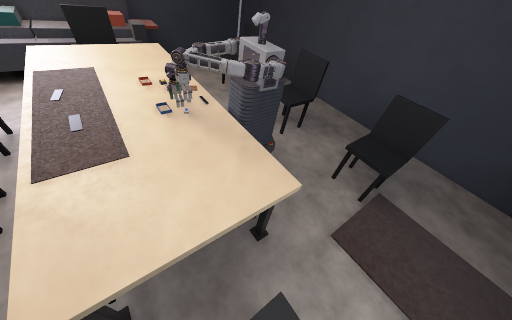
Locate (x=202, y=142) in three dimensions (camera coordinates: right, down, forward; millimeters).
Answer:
(-348, -114, 1269)

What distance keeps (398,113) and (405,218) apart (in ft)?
3.483

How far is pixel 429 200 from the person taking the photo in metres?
2.262

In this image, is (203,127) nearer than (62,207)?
No

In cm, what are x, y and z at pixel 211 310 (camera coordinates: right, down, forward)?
(-28.6, 96.9, 125.4)

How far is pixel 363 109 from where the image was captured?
3194mm

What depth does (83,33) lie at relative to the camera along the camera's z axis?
256.8 cm

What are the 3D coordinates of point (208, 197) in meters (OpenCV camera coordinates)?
(-0.240, 0.189, 0.983)

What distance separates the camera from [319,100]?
3.734 m

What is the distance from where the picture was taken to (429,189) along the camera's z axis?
2.398 metres

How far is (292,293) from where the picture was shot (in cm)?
138.9

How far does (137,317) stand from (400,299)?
5.929 feet

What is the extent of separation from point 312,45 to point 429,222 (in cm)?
322.1

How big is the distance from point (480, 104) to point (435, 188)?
1.041 meters

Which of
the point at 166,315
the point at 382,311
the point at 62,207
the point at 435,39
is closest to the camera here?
the point at 62,207

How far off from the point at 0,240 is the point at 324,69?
323.5 centimetres

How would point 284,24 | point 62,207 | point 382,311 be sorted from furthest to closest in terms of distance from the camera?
point 284,24, point 382,311, point 62,207

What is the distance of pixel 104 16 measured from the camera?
2.582 metres

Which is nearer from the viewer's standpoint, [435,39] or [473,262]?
[473,262]

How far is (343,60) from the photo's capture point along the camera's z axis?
10.478ft

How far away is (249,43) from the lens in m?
1.453

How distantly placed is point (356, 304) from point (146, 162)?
1.710 meters

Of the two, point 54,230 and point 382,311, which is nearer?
point 54,230
